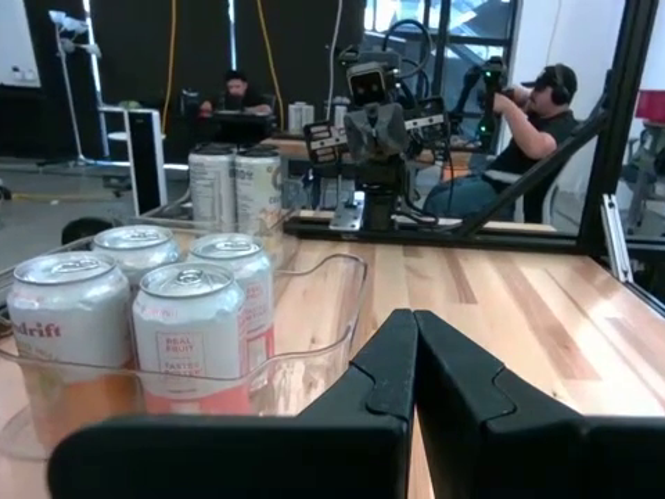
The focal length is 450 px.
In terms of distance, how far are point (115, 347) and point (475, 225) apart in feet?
2.088

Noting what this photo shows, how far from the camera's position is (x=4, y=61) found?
14.526ft

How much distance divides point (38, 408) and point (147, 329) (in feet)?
0.355

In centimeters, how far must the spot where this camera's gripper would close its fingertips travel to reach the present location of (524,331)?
45.2

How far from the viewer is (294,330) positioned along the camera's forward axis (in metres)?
0.494

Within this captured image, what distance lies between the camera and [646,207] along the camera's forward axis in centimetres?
340.2

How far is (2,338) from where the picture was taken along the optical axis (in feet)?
1.481

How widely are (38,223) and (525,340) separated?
3942mm

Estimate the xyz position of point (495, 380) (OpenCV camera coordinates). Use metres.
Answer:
(0.025, 0.020, 0.068)

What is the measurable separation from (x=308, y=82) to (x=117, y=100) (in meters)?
1.823

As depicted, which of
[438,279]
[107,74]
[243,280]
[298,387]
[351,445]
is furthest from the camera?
[107,74]

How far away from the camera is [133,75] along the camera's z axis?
4309 millimetres

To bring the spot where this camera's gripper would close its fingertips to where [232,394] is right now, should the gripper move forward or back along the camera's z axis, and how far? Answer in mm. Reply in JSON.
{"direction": "forward", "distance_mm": 189}

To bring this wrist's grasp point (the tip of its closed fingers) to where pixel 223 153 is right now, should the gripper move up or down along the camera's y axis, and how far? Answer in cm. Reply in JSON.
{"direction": "up", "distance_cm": 14.9}

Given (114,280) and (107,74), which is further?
(107,74)

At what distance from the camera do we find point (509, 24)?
3602 mm

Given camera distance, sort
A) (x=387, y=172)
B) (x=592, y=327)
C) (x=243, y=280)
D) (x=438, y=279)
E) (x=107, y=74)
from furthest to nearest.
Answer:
(x=107, y=74) → (x=387, y=172) → (x=438, y=279) → (x=592, y=327) → (x=243, y=280)

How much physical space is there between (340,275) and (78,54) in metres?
4.721

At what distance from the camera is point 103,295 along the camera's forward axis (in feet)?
0.972

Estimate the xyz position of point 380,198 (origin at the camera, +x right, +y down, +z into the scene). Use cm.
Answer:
(8.3, -8.6, 76.1)

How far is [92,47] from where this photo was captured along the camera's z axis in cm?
419.3

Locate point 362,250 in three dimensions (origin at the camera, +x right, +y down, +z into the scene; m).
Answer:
(0.052, 0.001, 0.759)

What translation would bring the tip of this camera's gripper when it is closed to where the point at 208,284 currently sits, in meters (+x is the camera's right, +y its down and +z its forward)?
(-0.096, 0.002, 0.178)

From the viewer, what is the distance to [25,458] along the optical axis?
31.5 centimetres

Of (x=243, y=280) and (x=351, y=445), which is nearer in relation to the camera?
(x=351, y=445)

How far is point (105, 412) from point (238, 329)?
112 mm

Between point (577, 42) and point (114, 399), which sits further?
point (577, 42)
